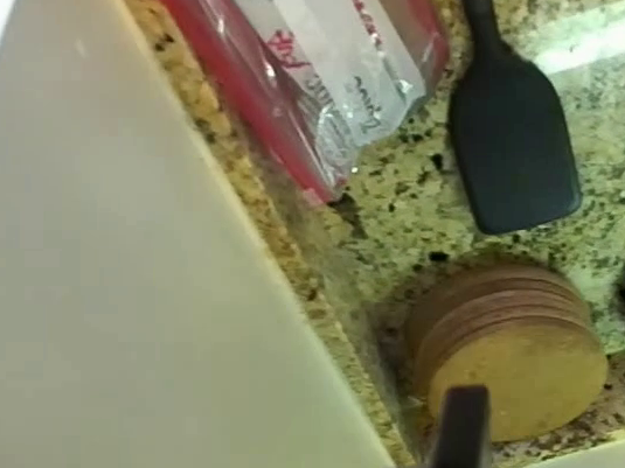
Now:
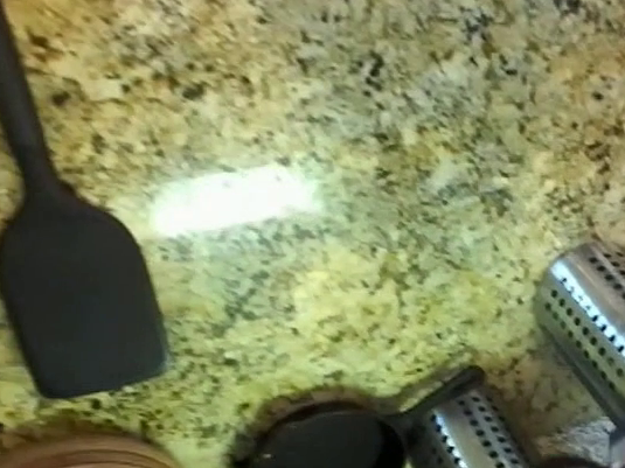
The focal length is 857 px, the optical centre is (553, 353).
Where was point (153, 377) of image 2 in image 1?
[564, 216]
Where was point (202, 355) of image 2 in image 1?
[602, 194]
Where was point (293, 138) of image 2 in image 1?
out of view
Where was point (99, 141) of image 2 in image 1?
[533, 2]
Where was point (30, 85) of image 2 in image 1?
out of view
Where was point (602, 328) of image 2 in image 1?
out of view
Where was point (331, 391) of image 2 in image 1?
out of view
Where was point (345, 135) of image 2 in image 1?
out of view
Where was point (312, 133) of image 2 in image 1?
out of view
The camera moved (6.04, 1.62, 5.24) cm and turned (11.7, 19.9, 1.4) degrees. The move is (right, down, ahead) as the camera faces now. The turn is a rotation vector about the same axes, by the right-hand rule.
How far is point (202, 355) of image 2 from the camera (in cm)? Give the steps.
Match in image 1: (602, 194)
Lens distortion: small
With the camera's turn undone = (602, 194) rotated by (-11.7, -19.9, -1.4) degrees = (296, 372)
Parallax in x = 296 − 202 = 94 px
Pixels from centre = 296 − 553 = -257 px
Depth = (focal length × move right − pixels from centre × move ahead) ÷ parallax = (857 × 6.04 − (-257) × 5.24) ÷ 94 = (5176.28 − (-1346.68)) ÷ 94 = 6522.96 ÷ 94 = 69.4 cm
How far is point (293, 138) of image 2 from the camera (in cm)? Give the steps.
Match in image 1: out of view, so can't triangulate
Estimated depth ≈ 61.9 cm
